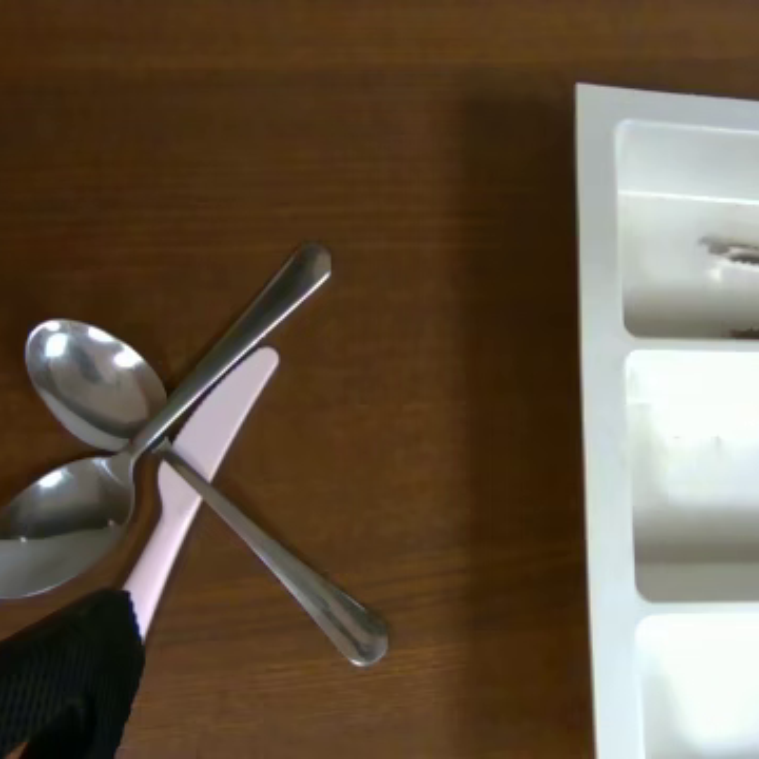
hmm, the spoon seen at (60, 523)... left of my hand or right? left
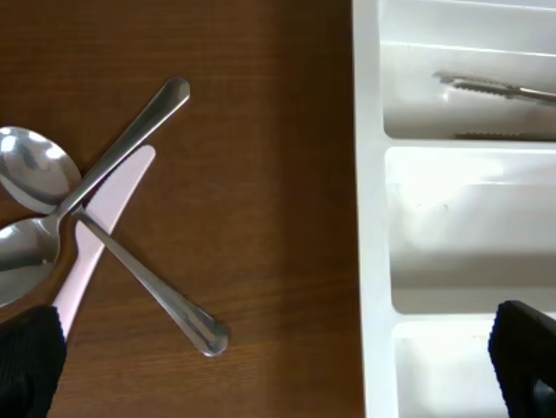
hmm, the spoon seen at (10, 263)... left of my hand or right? left
